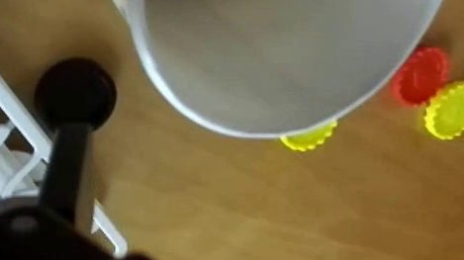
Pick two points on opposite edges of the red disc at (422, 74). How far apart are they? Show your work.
Real size ≈ 3.3 cm
Edge pixels: (399, 102), (443, 51)
Size in the image = sqrt((443 - 399)^2 + (102 - 51)^2) = 67 px
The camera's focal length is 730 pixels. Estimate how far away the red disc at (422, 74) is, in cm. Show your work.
Depth = focal length * real size / size in the image = 730 * 3.3 / 67 = 36.0 cm
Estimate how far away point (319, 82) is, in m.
0.196
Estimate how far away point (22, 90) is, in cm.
27.8
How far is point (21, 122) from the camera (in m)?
0.246
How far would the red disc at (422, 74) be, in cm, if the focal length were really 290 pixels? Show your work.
Depth = focal length * real size / size in the image = 290 * 3.3 / 67 = 14.3 cm
